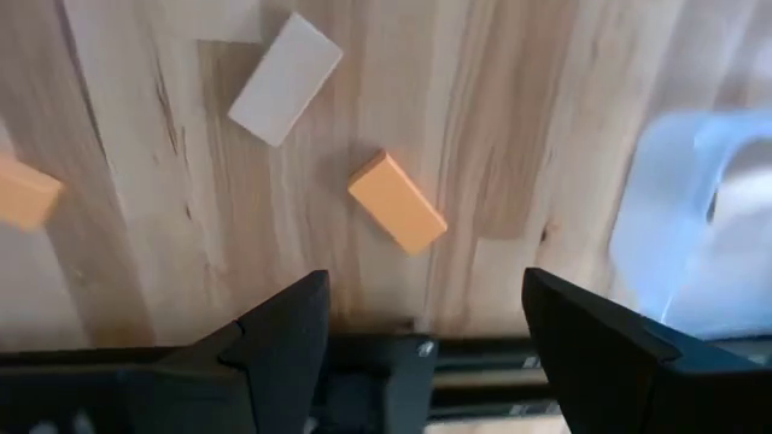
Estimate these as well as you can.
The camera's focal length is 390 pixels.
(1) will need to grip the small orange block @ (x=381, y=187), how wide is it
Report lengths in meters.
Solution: 0.03 m
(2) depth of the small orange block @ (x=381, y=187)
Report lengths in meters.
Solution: 0.23 m
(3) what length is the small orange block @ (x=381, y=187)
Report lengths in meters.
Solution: 0.06 m
